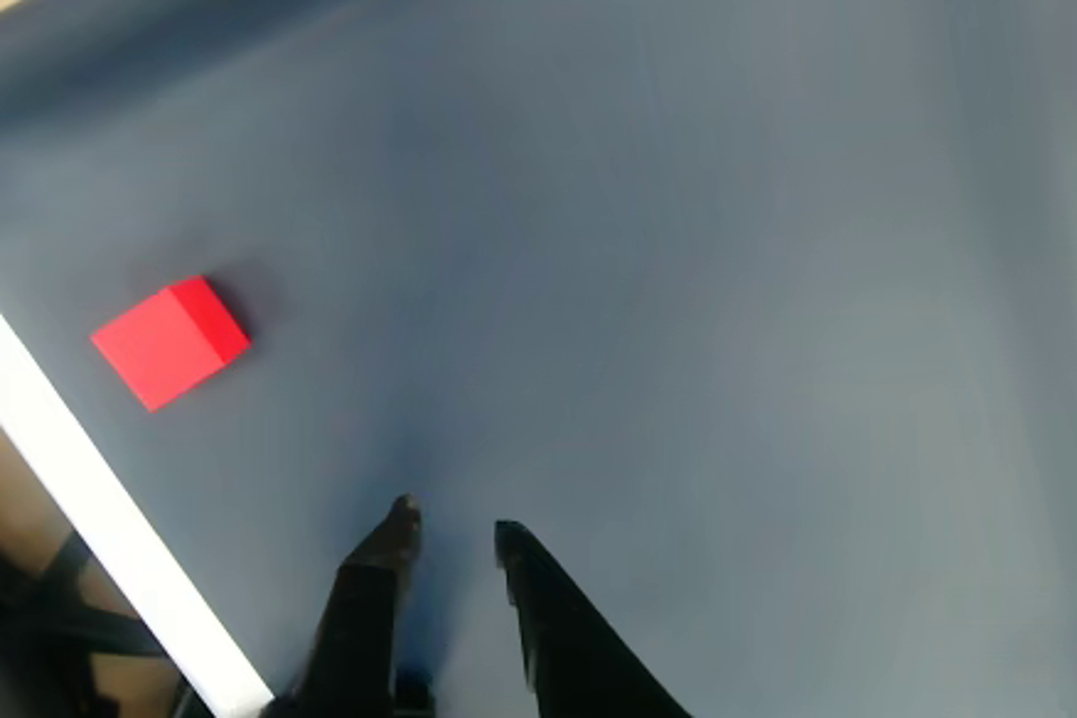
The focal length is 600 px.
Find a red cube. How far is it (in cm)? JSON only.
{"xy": [170, 343], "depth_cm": 16.7}
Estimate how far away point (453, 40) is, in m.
0.169
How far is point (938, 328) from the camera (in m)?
0.199
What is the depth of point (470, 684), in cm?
21.9
